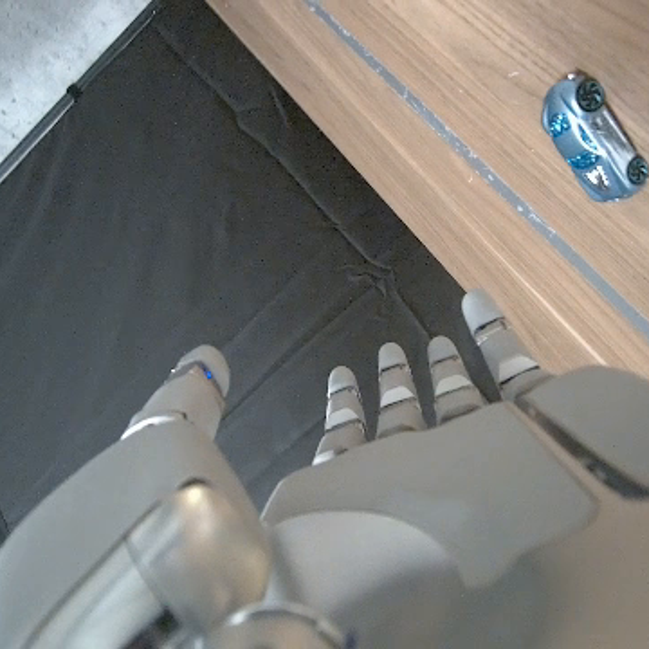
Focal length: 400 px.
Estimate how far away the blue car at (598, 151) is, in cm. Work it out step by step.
Real size ≈ 7.1 cm
Edge pixels: (557, 81), (626, 197)
Size in the image = sqrt((626 - 557)^2 + (197 - 81)^2) = 135 px
Depth = focal length * real size / size in the image = 400 * 7.1 / 135 = 21.0 cm
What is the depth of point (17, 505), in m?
0.706
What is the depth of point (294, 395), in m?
0.642
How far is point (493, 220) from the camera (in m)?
0.401
